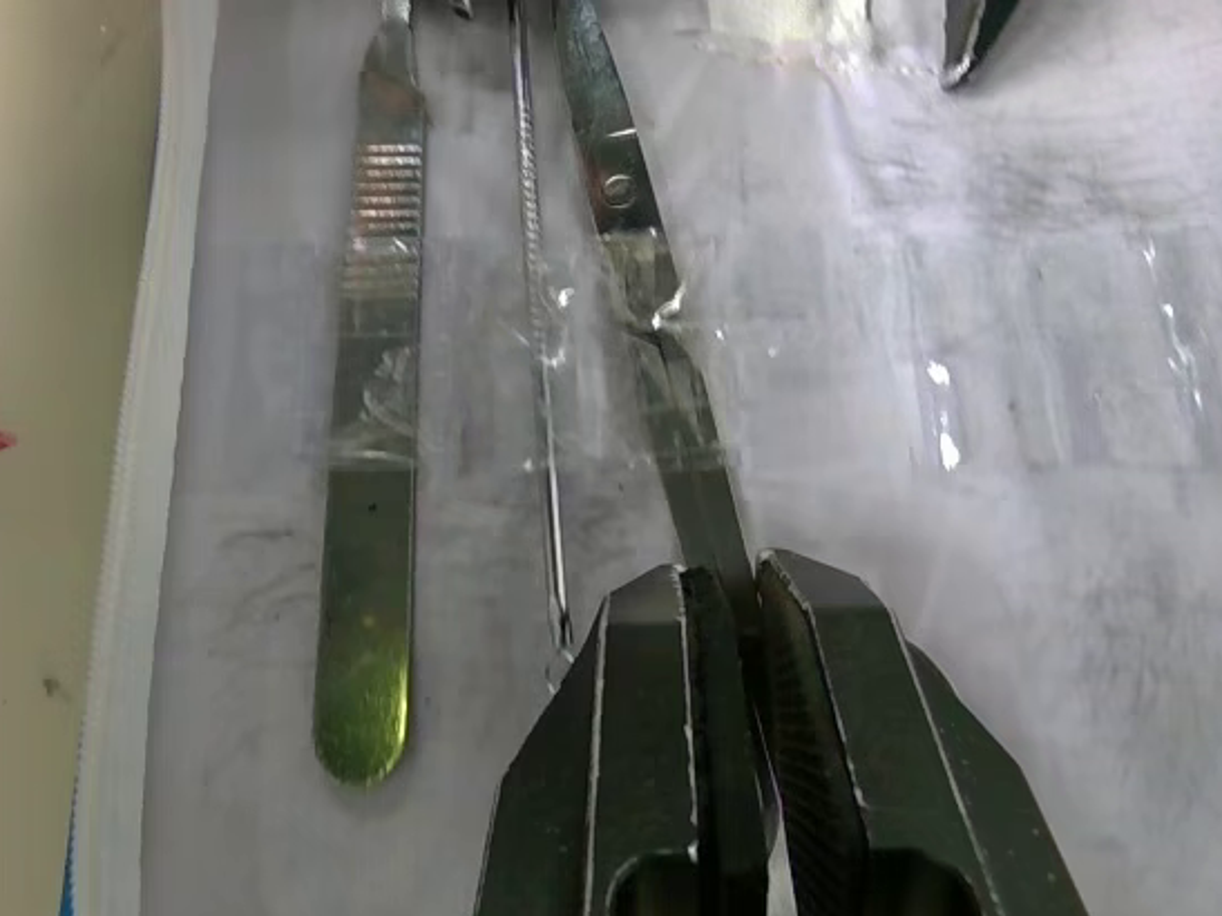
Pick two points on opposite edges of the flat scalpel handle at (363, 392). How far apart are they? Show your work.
True size ≈ 1.1 cm
Edges: (332, 391), (415, 395)
Size in pixels = √((415 − 332)² + (395 − 391)²) = 83 px
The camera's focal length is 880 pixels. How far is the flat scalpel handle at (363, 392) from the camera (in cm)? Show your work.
Distance = focal length × true size ÷ size in pixels = 880 × 1.1 ÷ 83 = 11.7 cm
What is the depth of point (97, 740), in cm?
11.1
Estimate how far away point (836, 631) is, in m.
0.076
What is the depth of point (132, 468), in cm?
11.4
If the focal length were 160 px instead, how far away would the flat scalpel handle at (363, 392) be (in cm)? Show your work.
Distance = focal length × true size ÷ size in pixels = 160 × 1.1 ÷ 83 = 2.1 cm
